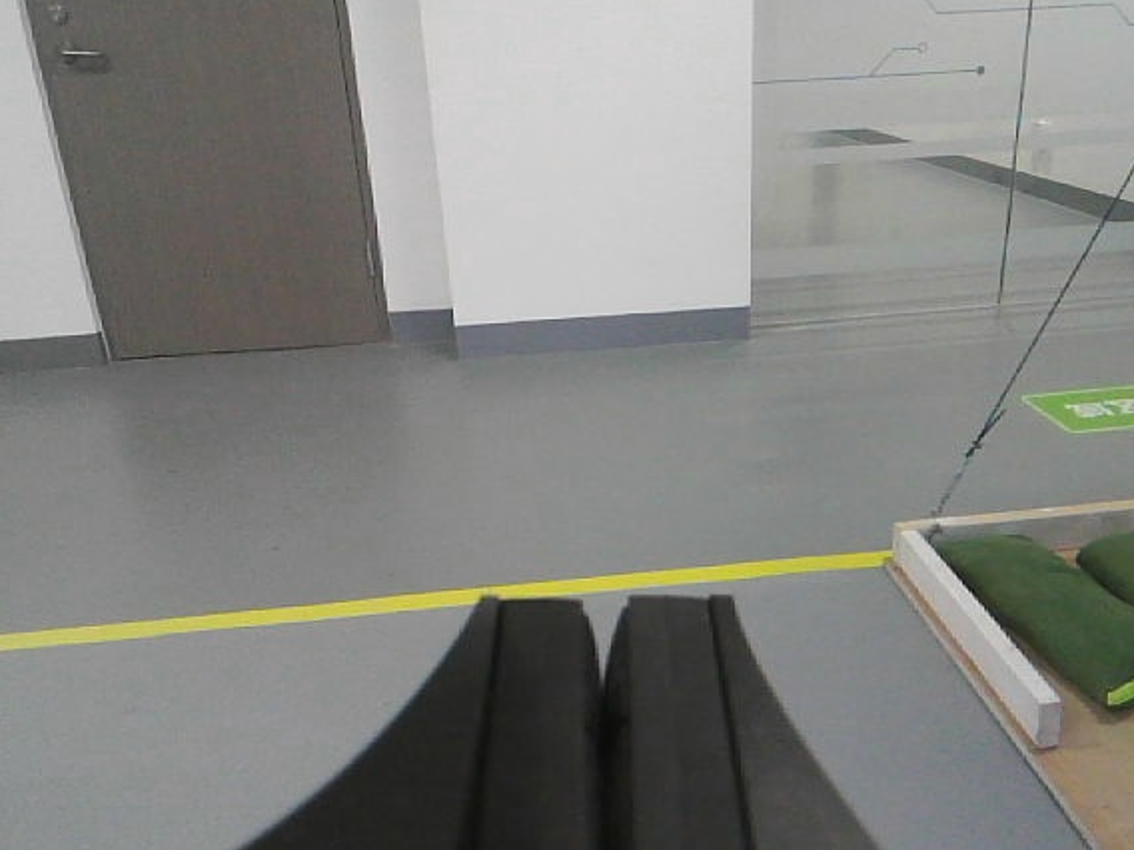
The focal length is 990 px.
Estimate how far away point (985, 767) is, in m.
1.358
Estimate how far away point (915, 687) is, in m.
1.524
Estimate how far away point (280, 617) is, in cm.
179.8
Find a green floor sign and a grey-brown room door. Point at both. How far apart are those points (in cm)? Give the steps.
Green floor sign: pixel (1121, 406), depth ≈ 252.7 cm
Grey-brown room door: pixel (204, 158), depth ≈ 307.1 cm
Difference in the image plane ≈ 266.0 cm
Depth difference = 307.1 − 252.7 = 54.4 cm
Distance = √(difference in the image plane² + depth difference²) = √(266.0² + 54.4²) = 271.5 cm
